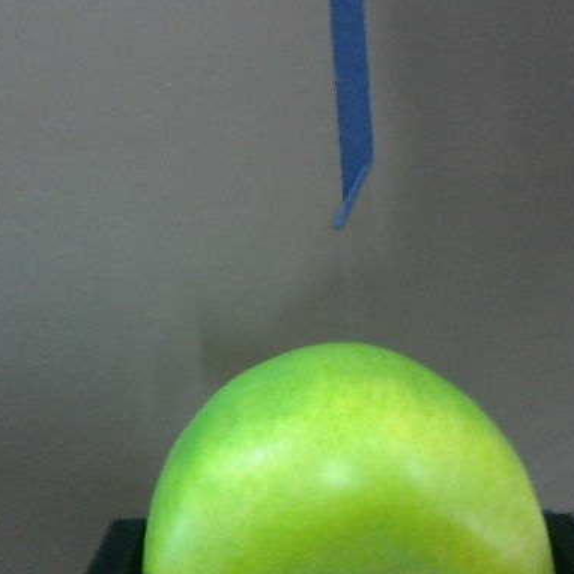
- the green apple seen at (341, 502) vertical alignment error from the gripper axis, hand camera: up: 1 inch
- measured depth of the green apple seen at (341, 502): 5 inches
